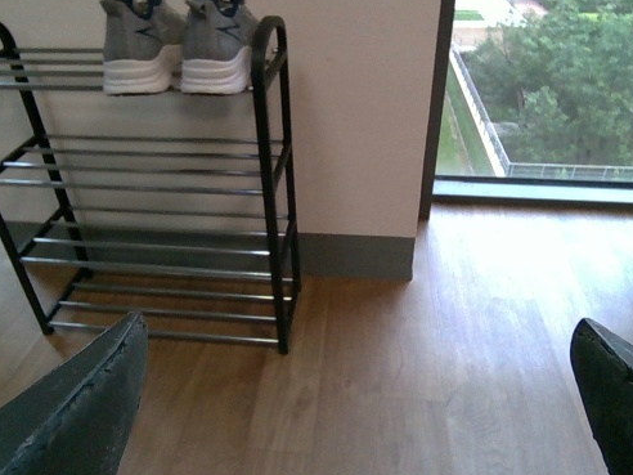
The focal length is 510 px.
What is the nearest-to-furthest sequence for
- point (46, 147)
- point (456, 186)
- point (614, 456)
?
point (614, 456) → point (46, 147) → point (456, 186)

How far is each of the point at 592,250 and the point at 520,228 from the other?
16.7cm

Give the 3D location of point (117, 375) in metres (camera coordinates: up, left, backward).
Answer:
(-0.023, 0.033, -0.085)

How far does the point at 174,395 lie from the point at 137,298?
285 millimetres

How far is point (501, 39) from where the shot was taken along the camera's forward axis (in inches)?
45.15

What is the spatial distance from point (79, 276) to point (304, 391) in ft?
1.91

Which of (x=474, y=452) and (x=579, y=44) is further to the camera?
(x=579, y=44)

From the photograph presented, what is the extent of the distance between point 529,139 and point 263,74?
0.85 meters

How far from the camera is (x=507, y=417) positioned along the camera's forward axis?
0.83 meters

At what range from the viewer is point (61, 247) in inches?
42.74

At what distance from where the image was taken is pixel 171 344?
3.187ft

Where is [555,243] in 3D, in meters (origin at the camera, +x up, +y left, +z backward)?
(-0.015, -0.570, -1.219)

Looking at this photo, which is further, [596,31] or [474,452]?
[596,31]

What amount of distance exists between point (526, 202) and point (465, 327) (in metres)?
0.54

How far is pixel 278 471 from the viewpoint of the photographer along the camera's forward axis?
0.78m

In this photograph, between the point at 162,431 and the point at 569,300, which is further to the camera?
the point at 569,300

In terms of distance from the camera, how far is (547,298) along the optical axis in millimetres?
1063

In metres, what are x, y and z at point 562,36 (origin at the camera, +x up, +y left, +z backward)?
(0.449, -0.551, -1.118)

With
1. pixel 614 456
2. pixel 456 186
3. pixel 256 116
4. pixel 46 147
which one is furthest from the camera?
pixel 456 186

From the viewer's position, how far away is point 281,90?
83.2 centimetres

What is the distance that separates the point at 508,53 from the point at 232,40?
2.554 feet

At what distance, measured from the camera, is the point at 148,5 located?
63.8 cm

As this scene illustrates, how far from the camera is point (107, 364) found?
0.08 m
